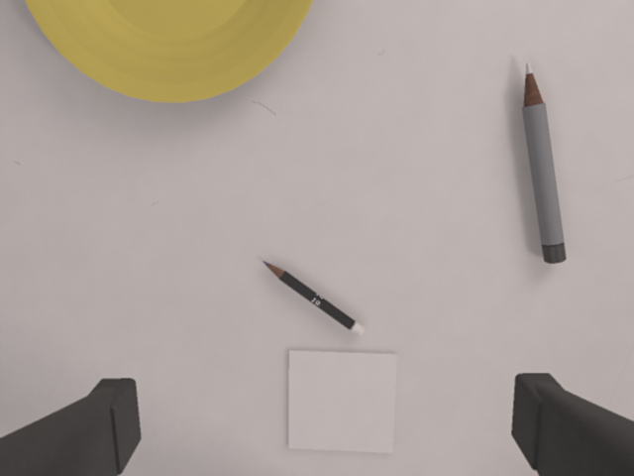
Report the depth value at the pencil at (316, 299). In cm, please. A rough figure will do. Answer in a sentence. Along the camera's viewing axis, the pencil at (316, 299) is 37cm out.
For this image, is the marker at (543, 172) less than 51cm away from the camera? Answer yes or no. yes
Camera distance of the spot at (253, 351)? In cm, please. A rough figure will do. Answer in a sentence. The distance between the camera and the spot at (253, 351) comes out to 39cm.
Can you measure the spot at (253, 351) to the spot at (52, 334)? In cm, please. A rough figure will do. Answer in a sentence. Measured in 3D, the distance from the spot at (253, 351) to the spot at (52, 334) is 15cm.
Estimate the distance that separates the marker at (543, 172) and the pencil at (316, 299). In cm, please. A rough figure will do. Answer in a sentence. The 3D distance between the marker at (543, 172) and the pencil at (316, 299) comes to 17cm.
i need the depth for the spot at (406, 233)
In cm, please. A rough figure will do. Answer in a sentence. Along the camera's viewing axis, the spot at (406, 233) is 37cm out.
